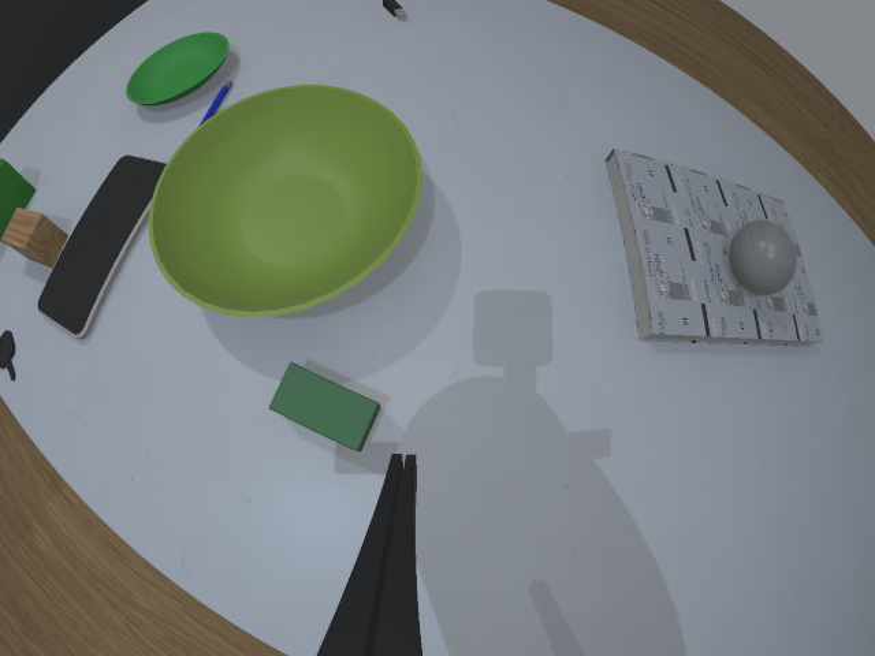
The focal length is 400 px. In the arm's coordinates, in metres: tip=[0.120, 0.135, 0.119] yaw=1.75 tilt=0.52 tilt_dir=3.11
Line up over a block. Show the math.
Block: at (324, 407)
Where the gripper would land: (399, 453)
Error right in the picture ~ -0.037 m
Error up in the picture ~ 0.022 m
Picture right, in the arm's axes = (cos(yaw), sin(yaw)) = (cos(1.75), sin(1.75)) = (-0.178, 0.984)
Picture up, in the arm's axes = (-sin(yaw), cos(yaw)) = (-0.984, -0.178)
Move = error right * picture right + error up * picture up = -0.037 * (-0.178, 0.984) + 0.022 * (-0.984, -0.178) = (-0.015, -0.040) m
Goal = tip + move = (0.120, 0.135) + (-0.015, -0.040) = (0.105, 0.095) m
Distance to move = sqrt((-0.015)**2 + (-0.040)**2) = 0.043 m
Lined up already (within 0.02 m)? 0.043 >= 0.02, so no
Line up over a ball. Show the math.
Ball: at (762, 257)
Where the gripper would land: (399, 453)
Error right in the picture ~ 0.238 m
Error up in the picture ~ 0.108 m
Picture right, in the arm's axes = (cos(yaw), sin(yaw)) = (cos(1.75), sin(1.75)) = (-0.178, 0.984)
Picture up, in the arm's axes = (-sin(yaw), cos(yaw)) = (-0.984, -0.178)
Move = error right * picture right + error up * picture up = 0.238 * (-0.178, 0.984) + 0.108 * (-0.984, -0.178) = (-0.149, 0.215) m
Goal = tip + move = (0.120, 0.135) + (-0.149, 0.215) = (-0.029, 0.350) m
Distance to move = sqrt((-0.149)**2 + 0.215**2) = 0.262 m
Lined up already (within 0.02 m)? 0.262 >= 0.02, so no
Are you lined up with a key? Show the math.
Key: at (7, 353)
Where the gripper would land: (399, 453)
Error right in the picture ~ -0.321 m
Error up in the picture ~ 0.043 m
Picture right, in the arm's axes = (cos(yaw), sin(yaw)) = (cos(1.75), sin(1.75)) = (-0.178, 0.984)
Picture up, in the arm's axes = (-sin(yaw), cos(yaw)) = (-0.984, -0.178)
Move = error right * picture right + error up * picture up = -0.321 * (-0.178, 0.984) + 0.043 * (-0.984, -0.178) = (0.015, -0.324) m
Goal = tip + move = (0.120, 0.135) + (0.015, -0.324) = (0.135, -0.189) m
Distance to move = sqrt(0.015**2 + (-0.324)**2) = 0.324 m
Lined up (within 0.02 m)? 0.324 >= 0.02, so no
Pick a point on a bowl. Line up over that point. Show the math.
Bowl: at (285, 200)
Where the gripper would land: (399, 453)
Error right in the picture ~ -0.079 m
Error up in the picture ~ 0.157 m
Picture right, in the arm's axes = (cos(yaw), sin(yaw)) = (cos(1.75), sin(1.75)) = (-0.178, 0.984)
Picture up, in the arm's axes = (-sin(yaw), cos(yaw)) = (-0.984, -0.178)
Move = error right * picture right + error up * picture up = -0.079 * (-0.178, 0.984) + 0.157 * (-0.984, -0.178) = (-0.140, -0.106) m
Goal = tip + move = (0.120, 0.135) + (-0.140, -0.106) = (-0.020, 0.029) m
Distance to move = sqrt((-0.140)**2 + (-0.106)**2) = 0.176 m
Lined up already (within 0.02 m)? 0.176 >= 0.02, so no
